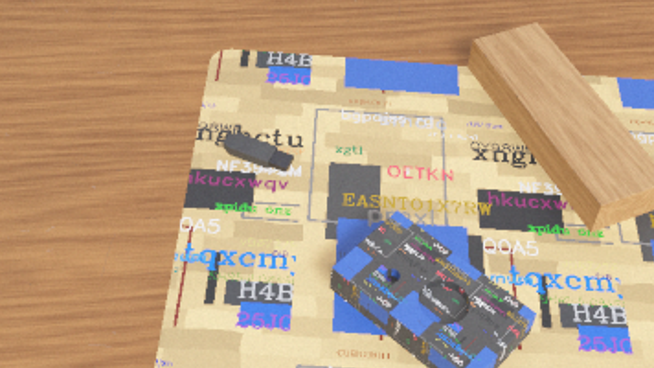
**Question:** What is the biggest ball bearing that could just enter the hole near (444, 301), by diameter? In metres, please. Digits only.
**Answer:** 0.03

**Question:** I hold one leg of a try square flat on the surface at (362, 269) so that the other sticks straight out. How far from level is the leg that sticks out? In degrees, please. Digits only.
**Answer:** 90

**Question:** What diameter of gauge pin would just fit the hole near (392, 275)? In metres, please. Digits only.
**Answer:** 0.01

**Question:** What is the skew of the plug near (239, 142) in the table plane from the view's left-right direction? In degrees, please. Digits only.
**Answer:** 23

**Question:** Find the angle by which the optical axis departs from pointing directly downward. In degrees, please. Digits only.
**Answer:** 40

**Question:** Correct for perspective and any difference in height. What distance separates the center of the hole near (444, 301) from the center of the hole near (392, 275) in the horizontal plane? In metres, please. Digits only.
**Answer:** 0.03

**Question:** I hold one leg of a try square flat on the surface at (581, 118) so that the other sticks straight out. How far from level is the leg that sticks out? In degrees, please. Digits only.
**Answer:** 90

